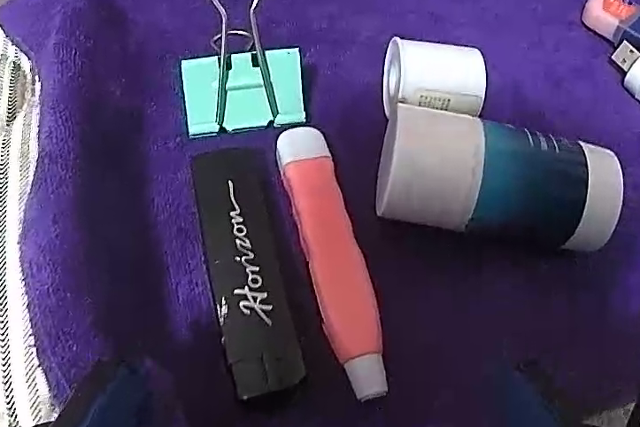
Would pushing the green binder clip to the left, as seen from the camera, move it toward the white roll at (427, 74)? no
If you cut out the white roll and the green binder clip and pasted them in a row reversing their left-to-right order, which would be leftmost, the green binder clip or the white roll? the white roll
